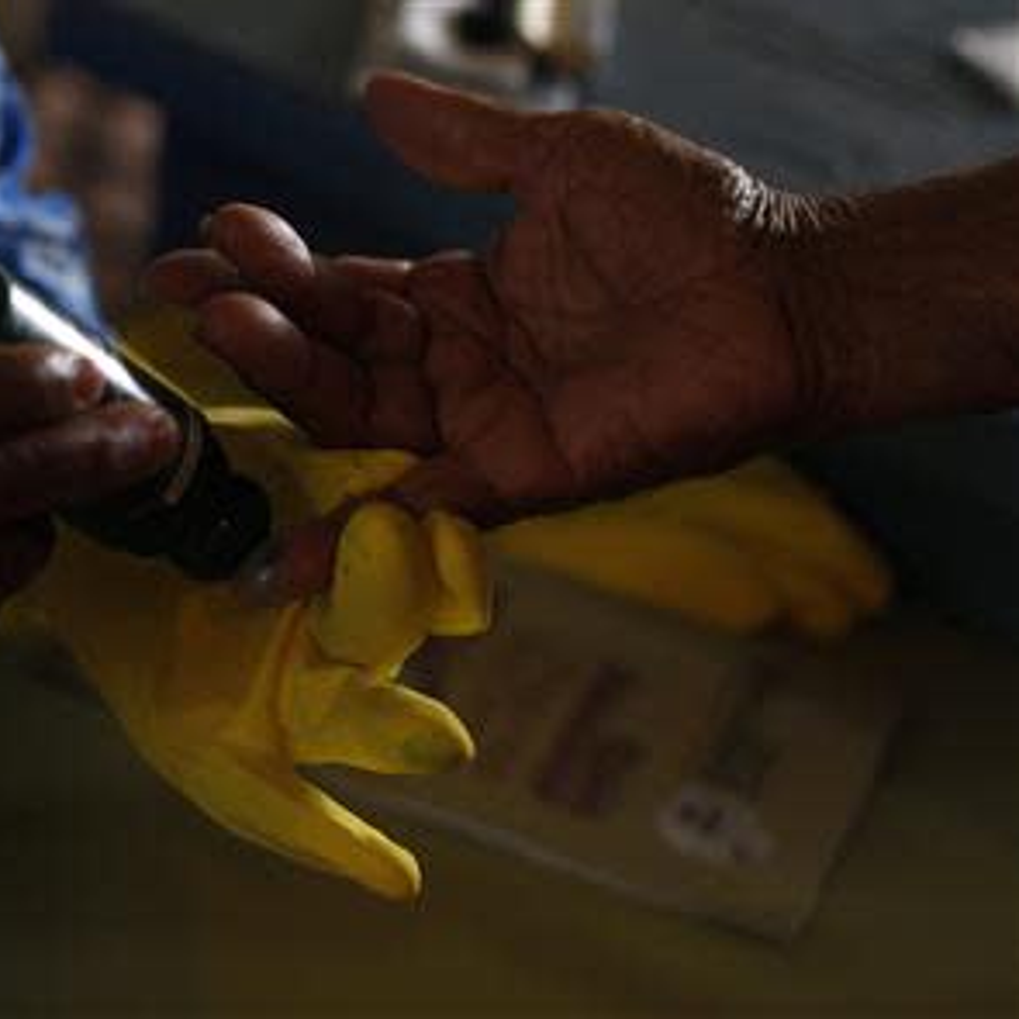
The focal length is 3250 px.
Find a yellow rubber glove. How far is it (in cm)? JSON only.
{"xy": [281, 658], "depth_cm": 91.3}
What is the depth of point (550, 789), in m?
1.03
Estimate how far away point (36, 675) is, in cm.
104.7
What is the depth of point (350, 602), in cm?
88.4
